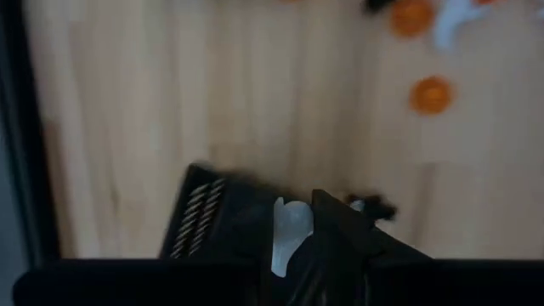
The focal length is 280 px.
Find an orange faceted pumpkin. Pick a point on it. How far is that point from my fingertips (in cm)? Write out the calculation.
Where the fingertips would meet: pixel (299, 203), depth ≈ 11.0 cm
Orange faceted pumpkin: pixel (412, 16), depth ≈ 16.1 cm
Ahead = object depth - fingertip depth = 16.1 - 11.0 = 5.1 cm
Right of the fingertips ≈ 7.2 cm
Down from the fingertips ≈ -10.2 cm
Distance = √(ahead² + right² + down²) = √(5.1² + 7.2² + (-10.2)²) = 13.5 cm
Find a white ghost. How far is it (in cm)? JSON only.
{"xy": [293, 215], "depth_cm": 9.9}
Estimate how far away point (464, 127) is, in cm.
17.2
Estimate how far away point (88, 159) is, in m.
0.23
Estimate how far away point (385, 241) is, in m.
0.07
